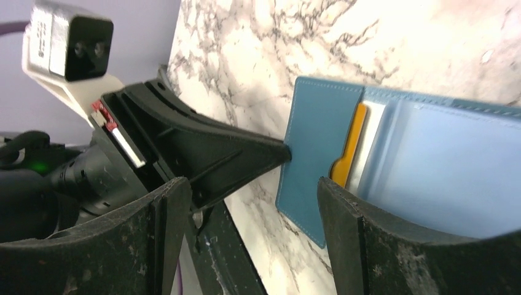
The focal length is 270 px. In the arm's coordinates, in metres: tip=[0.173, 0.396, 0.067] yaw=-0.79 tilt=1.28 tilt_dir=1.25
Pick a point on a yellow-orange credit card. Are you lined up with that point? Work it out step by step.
Yellow-orange credit card: at (341, 167)
Spot straight below the gripper: (322, 183)
Error right in the image: about 0.020 m
Error up in the image: about 0.009 m
Image right, in the arm's axes = (cos(yaw), sin(yaw)) = (cos(-0.79), sin(-0.79)) = (0.704, -0.710)
Image up, in the arm's axes = (-sin(yaw), cos(yaw)) = (0.710, 0.704)
Move = error right * image right + error up * image up = 0.020 * (0.704, -0.710) + 0.009 * (0.710, 0.704) = (0.020, -0.008) m
New position = tip + move = (0.173, 0.396) + (0.020, -0.008) = (0.193, 0.388) m
Length of the move = sqrt(0.020^2 + (-0.008)^2) = 0.022 m
Lined up (within 0.02 m)? 0.022 >= 0.02, so no
